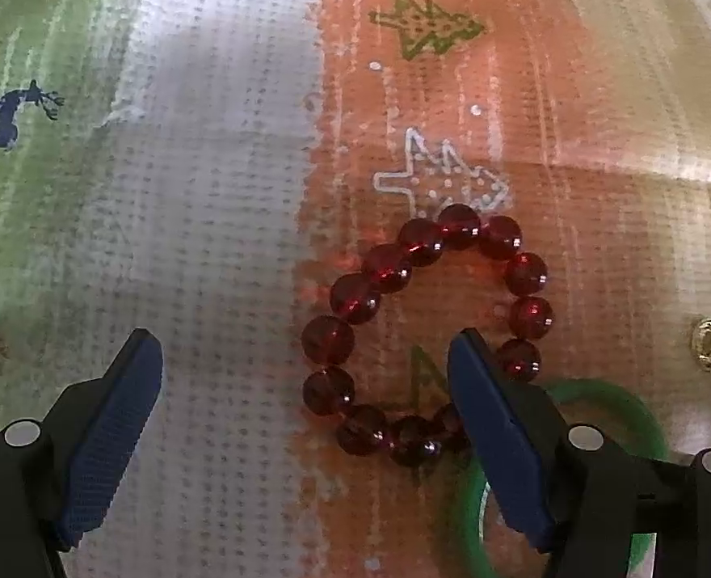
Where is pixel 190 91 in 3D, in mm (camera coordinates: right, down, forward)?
(-51, -60, 139)

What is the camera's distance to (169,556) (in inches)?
4.23

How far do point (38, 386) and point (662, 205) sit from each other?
8.36 inches

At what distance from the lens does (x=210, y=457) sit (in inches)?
4.60

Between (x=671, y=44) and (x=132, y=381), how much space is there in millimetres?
257

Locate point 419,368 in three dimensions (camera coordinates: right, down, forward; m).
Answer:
(0.018, 0.022, 0.134)

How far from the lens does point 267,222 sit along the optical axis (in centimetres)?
13.5

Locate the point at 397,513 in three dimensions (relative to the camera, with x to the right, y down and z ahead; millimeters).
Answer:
(12, 60, 122)

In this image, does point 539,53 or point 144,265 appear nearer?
point 144,265

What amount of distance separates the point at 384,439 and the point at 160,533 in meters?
0.062

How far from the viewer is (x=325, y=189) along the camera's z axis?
141mm

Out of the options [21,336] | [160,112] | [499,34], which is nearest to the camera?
[21,336]

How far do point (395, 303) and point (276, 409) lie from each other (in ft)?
0.141

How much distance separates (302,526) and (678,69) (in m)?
0.236

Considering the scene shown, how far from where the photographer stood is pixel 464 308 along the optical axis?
0.140 metres

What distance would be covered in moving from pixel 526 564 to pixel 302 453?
7.6cm

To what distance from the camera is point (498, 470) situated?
8.9 centimetres

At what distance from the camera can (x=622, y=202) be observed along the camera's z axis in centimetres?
15.7

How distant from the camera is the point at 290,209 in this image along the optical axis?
137mm

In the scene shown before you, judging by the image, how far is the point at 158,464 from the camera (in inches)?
4.47

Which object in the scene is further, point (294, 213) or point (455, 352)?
point (294, 213)

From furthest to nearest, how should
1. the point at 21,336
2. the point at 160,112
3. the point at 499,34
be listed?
the point at 499,34 > the point at 160,112 > the point at 21,336

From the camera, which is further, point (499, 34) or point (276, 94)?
point (499, 34)
